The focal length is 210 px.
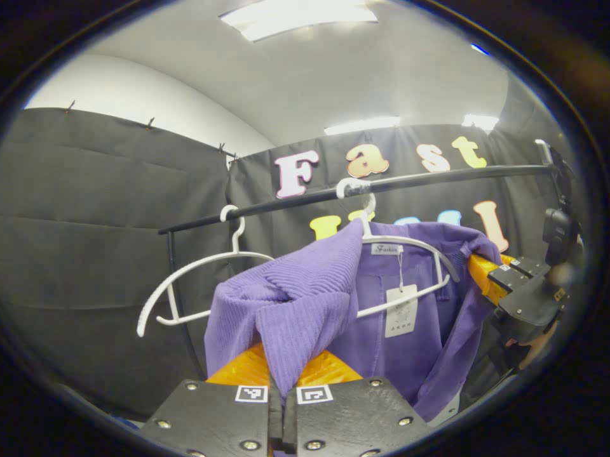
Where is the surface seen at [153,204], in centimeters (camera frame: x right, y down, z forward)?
(-76.8, -14.8, 82.1)

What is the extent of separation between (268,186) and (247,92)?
170.5 cm

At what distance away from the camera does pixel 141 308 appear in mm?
620

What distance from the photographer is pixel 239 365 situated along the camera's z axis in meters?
0.08

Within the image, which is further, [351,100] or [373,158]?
[351,100]

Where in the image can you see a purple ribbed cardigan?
(290, 304)

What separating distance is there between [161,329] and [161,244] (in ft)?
1.62

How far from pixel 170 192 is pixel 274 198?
0.62 meters

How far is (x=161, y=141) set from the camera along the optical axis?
898 mm

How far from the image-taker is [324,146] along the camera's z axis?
1186mm

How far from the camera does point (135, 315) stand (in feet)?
1.90

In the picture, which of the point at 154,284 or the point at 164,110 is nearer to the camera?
the point at 154,284

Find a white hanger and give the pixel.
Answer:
[389,240]

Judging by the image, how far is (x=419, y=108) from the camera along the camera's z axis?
1.91 m

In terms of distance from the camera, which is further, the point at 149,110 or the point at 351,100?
the point at 351,100

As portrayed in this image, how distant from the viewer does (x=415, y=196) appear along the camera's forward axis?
0.90 meters

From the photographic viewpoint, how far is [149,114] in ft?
3.26

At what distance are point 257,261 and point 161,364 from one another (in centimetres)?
85.7

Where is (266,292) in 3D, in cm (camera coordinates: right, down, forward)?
(-2.7, 5.4, 14.1)
